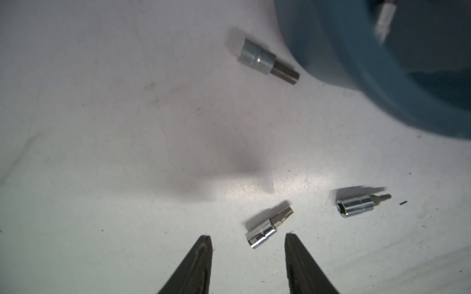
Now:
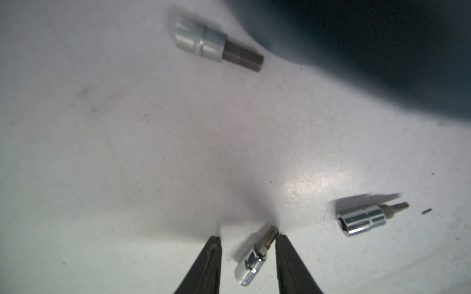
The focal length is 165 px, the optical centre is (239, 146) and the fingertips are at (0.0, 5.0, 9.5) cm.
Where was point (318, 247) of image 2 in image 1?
[318, 227]
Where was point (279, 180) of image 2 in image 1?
[295, 170]
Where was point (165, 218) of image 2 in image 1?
[199, 195]
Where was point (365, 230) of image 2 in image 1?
[359, 213]
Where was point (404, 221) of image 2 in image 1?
[386, 210]
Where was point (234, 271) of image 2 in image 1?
[247, 237]
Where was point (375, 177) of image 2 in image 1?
[368, 173]
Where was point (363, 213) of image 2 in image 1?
[358, 200]
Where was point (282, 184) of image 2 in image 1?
[297, 173]
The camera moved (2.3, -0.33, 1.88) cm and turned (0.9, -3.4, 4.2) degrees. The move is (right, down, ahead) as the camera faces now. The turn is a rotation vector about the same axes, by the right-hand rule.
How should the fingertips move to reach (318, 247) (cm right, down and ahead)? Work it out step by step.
In image 1: (318, 227)
Lens distortion: small
Corrected for the turn = (318, 227) rotated by (-0.9, 3.4, -4.2) degrees = (337, 226)
Disparity in y = 226 - 247 = -21 px
Pixels from centre = 226 - 146 = 80 px
Depth = (focal length · move down - pixels from centre · move ahead) / disparity = (165 · (-0.33) - 80 · 1.88) / (-21) = (-54.45 - 150.4) / (-21) = -204.85 / (-21) = 9.8 cm
Right of the camera ≈ 4.6 cm
Down from the camera ≈ 5.7 cm
Offset = (right, down, depth) - fingertips = (4.6, 5.7, 9.8) - (0.0, 5.0, 9.5) = (4.6, 0.7, 0.3) cm
Is that point where the fingertips would close? maybe
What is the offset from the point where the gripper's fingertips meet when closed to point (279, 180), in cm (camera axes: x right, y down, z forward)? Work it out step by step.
In image 1: (295, 170)
Lens distortion: small
Corrected for the turn = (295, 170) rotated by (-0.9, 3.4, -4.2) degrees = (308, 169)
Disparity in x = 308 - 279 = 29 px
Pixels from centre = 308 - 239 = 69 px
Depth = (focal length · move right - pixels from centre · move ahead) / disparity = (165 · 2.3 - 69 · 1.88) / 29 = (379.5 - 129.72) / 29 = 249.78 / 29 = 8.6 cm
Right of the camera = (x - centre x) · depth / focal length = (279 - 239) · 8.6 / 165 = 2.1 cm
Down from the camera = (y - centre y) · depth / focal length = (180 - 146) · 8.6 / 165 = 1.8 cm
Offset = (right, down, depth) - fingertips = (2.1, 1.8, 8.6) - (0.0, 5.0, 9.5) = (2.1, -3.2, -0.9) cm
Is that point where the fingertips would close? no
